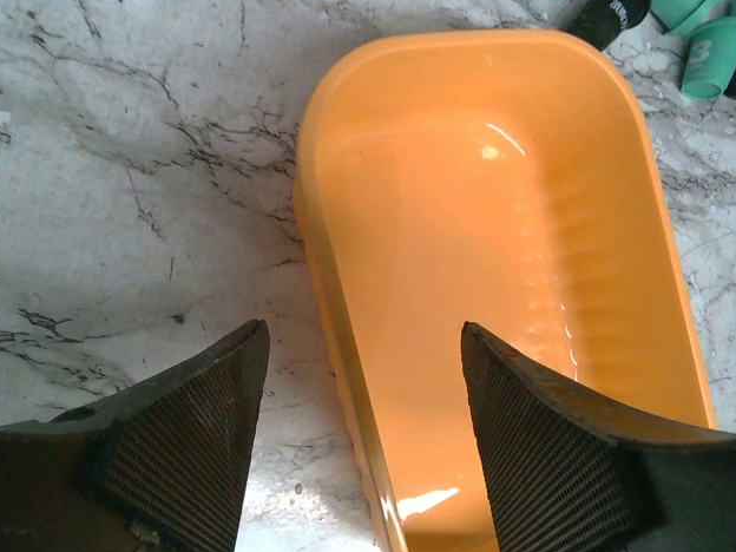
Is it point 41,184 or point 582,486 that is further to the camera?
point 41,184

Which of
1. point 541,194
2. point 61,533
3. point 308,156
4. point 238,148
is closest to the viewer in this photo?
point 61,533

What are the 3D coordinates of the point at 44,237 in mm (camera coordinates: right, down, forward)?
(-127, -15, 180)

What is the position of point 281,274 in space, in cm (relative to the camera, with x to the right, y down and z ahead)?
(-4.0, -0.1, 21.1)

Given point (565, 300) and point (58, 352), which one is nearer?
point (58, 352)

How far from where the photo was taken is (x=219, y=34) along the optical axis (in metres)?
0.209

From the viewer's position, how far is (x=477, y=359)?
5.03 inches

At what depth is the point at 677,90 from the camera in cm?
31.3

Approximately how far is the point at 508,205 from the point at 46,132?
218mm

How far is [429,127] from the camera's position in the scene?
234 millimetres

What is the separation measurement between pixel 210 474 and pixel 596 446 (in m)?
0.076

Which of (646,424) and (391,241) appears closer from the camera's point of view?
(646,424)

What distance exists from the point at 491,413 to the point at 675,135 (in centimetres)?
29.6

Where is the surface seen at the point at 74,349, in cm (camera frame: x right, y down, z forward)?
(-11.6, 2.9, 18.1)

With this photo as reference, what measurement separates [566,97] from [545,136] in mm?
27

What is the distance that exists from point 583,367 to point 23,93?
296 millimetres

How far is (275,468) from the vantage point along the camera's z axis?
0.205m

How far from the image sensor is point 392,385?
22.4cm

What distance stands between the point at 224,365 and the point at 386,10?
0.695 feet

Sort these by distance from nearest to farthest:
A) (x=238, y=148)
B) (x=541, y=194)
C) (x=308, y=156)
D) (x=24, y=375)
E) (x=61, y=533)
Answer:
(x=61, y=533)
(x=308, y=156)
(x=24, y=375)
(x=238, y=148)
(x=541, y=194)

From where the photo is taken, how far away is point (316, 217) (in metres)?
0.152

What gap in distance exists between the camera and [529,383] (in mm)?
92

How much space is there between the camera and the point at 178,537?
8.3 cm
